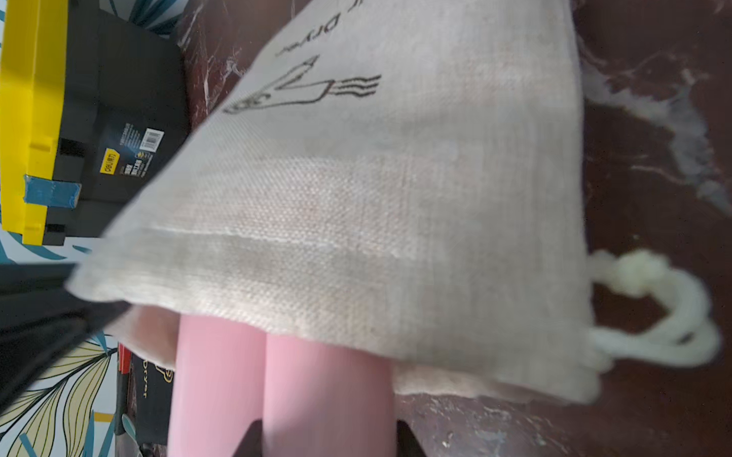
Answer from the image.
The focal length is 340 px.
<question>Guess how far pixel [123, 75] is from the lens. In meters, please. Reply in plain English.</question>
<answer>Pixel [123, 75] sits 0.374 meters from the camera.</answer>
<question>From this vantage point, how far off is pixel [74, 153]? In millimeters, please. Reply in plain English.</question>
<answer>In camera coordinates, pixel [74, 153] has a depth of 373 millimeters.</answer>
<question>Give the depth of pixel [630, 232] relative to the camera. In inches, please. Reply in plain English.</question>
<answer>In camera coordinates, pixel [630, 232] has a depth of 5.0 inches.</answer>
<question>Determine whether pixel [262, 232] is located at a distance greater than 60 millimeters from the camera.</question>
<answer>Yes</answer>
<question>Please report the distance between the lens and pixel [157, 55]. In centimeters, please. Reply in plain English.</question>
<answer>Along the camera's viewing axis, pixel [157, 55] is 42.5 centimeters out.</answer>
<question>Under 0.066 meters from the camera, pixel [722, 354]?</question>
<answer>No</answer>
